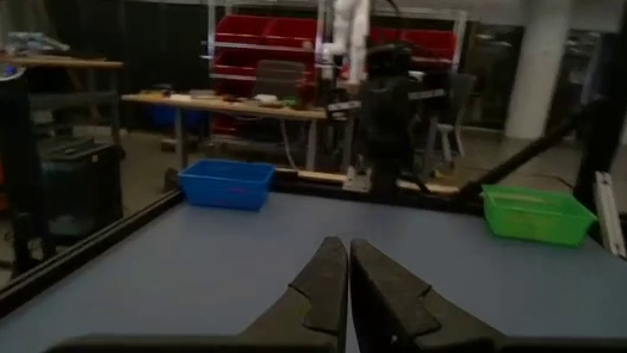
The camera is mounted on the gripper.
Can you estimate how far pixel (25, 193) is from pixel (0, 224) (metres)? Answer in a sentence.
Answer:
A straight line from pixel (0, 224) to pixel (25, 193) would be 0.91 m long.
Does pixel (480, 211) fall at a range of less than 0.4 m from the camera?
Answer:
No.
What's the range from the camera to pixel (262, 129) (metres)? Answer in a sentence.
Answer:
In camera coordinates, pixel (262, 129) has a depth of 3.43 m.
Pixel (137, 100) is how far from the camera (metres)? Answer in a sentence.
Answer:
The depth of pixel (137, 100) is 3.07 m.
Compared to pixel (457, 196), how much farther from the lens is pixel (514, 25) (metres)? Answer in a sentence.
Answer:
The extra depth of pixel (514, 25) over pixel (457, 196) is 3.59 m.
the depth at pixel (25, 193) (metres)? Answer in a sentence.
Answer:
The camera sees pixel (25, 193) at a depth of 1.73 m.
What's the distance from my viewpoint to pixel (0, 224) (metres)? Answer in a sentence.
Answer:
Seen from the camera, pixel (0, 224) lies at a depth of 2.35 m.
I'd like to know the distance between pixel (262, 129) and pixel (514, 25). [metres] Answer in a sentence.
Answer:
The 3D distance between pixel (262, 129) and pixel (514, 25) comes to 3.11 m.
